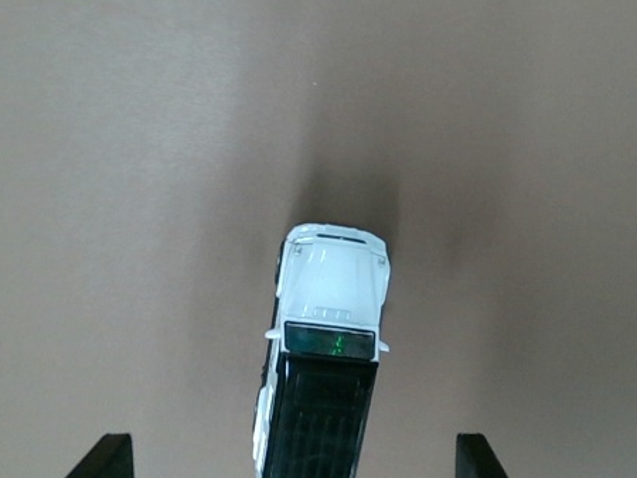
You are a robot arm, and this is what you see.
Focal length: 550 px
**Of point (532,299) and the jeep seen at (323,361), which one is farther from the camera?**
Point (532,299)

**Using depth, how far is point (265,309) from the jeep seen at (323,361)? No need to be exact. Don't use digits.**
Five centimetres

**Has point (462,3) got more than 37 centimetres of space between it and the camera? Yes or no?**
No

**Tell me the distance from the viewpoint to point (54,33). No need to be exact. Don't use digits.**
Twenty-four centimetres

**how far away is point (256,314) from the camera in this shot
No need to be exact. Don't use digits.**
Twenty-eight centimetres

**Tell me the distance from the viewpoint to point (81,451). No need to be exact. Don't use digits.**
Twenty-eight centimetres

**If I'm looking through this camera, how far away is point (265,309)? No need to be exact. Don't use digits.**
Twenty-eight centimetres

